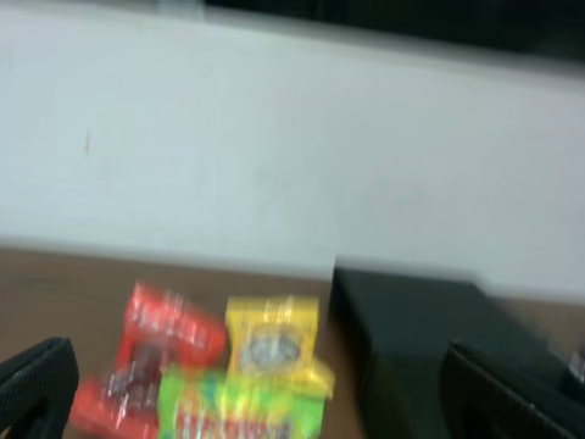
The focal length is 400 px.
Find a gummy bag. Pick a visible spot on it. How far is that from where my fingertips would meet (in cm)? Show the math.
Where the fingertips would meet: at (251, 360), depth ≈ 9.5 cm
Gummy bag: at (216, 406), depth ≈ 33.5 cm
Forward = object depth − fingertip depth = 33.5 − 9.5 = 24.0 cm
Right of the fingertips ≈ -3.2 cm
Down from the fingertips ≈ 12.5 cm
Distance = √(forward² + right² + down²) = √(24.0² + (-3.2)² + 12.5²) = 27.2 cm
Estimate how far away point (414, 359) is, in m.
0.374
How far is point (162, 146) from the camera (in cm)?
62.0
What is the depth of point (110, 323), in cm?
48.2
